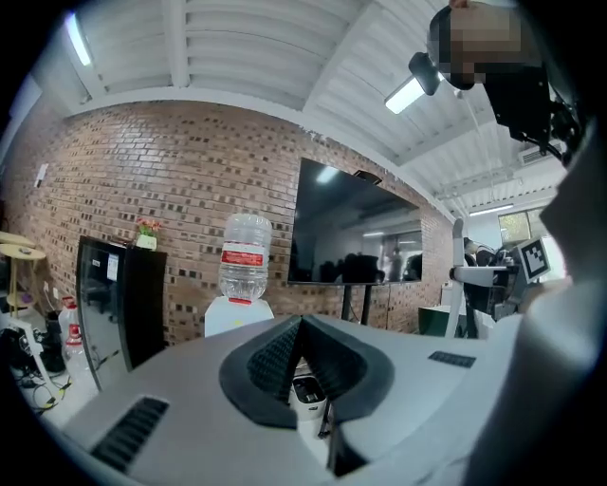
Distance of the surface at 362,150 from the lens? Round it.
167 cm.
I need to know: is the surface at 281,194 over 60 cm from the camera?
yes
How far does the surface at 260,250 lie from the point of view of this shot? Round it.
69 cm or so.
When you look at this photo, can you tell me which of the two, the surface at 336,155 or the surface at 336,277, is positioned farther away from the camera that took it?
The surface at 336,155 is further away.
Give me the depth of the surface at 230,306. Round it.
Close to 60 cm.
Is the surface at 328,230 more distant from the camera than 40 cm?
yes
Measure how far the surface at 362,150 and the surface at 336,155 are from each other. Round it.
It comes to 55 cm.
